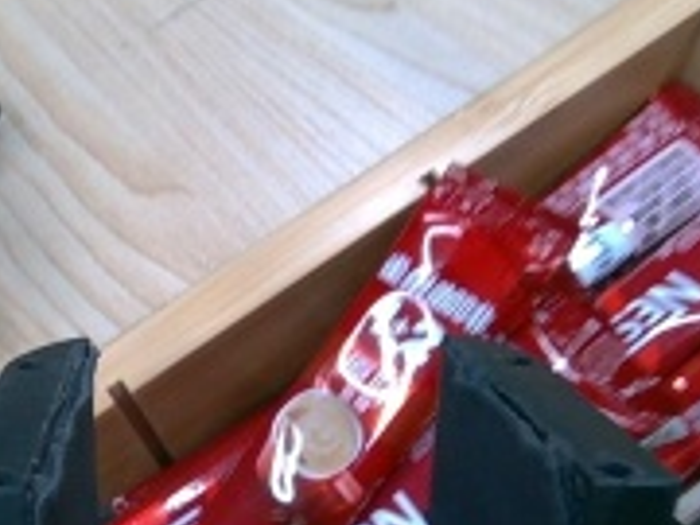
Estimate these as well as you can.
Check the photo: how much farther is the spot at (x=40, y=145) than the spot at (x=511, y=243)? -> 5 inches
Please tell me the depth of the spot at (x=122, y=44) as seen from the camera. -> 12 inches
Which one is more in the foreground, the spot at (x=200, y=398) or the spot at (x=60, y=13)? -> the spot at (x=200, y=398)
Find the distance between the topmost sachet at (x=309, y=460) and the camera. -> 5 inches
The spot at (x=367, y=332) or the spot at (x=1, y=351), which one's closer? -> the spot at (x=367, y=332)
